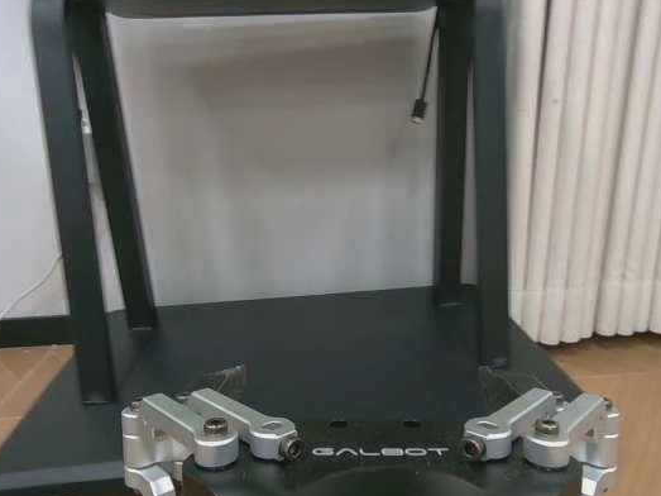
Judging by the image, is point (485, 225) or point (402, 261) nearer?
point (485, 225)

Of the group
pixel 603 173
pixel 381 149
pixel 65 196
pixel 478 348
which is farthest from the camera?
pixel 381 149

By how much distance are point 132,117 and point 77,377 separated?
43.6 cm

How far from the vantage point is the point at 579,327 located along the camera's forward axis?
0.83 meters

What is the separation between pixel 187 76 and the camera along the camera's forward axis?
2.744 feet

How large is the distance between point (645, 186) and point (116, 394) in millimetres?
834

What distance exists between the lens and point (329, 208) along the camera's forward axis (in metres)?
0.92

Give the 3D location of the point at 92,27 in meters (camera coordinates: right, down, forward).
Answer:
(-0.320, -0.298, 0.679)

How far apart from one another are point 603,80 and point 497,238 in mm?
308

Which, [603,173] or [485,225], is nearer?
[485,225]

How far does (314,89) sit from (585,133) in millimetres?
438

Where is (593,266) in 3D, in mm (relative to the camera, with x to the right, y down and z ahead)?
(434, 31, 808)

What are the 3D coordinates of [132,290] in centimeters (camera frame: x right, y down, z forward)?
(-31.8, 6.8, 79.6)

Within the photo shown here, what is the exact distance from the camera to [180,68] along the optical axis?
83.3 cm

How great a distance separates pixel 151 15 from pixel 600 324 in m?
0.87

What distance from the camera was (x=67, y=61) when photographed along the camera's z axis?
57.7 centimetres

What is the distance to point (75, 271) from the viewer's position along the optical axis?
0.60 metres

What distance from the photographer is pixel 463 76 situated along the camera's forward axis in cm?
74.6

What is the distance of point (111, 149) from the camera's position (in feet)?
2.39

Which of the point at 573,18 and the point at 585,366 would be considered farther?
the point at 585,366

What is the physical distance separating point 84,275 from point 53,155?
14.5 cm

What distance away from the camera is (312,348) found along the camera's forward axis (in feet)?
2.43

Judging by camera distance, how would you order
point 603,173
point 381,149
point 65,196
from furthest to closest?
point 381,149, point 603,173, point 65,196
